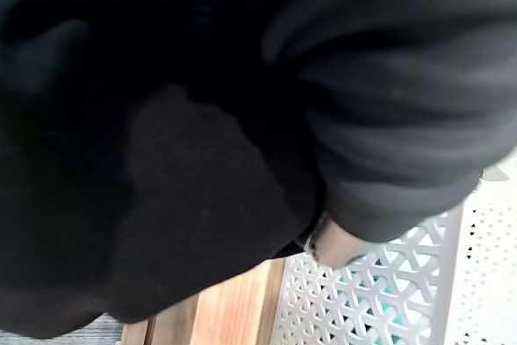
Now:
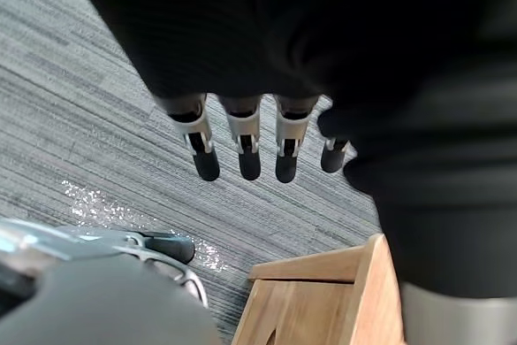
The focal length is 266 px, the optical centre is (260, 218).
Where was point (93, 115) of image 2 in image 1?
out of view
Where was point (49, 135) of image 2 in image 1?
out of view
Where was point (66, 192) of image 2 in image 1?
out of view
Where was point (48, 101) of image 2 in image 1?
out of view
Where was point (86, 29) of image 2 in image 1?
out of view
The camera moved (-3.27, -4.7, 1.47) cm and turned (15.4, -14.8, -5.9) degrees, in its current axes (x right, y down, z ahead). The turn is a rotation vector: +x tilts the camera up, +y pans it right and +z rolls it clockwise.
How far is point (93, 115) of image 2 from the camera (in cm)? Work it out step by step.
Same point in image 1: out of view, so can't triangulate
Depth by eye ≈ 62.1 cm
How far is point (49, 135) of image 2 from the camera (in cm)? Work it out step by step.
Same point in image 1: out of view, so can't triangulate
Depth by eye ≈ 59.7 cm
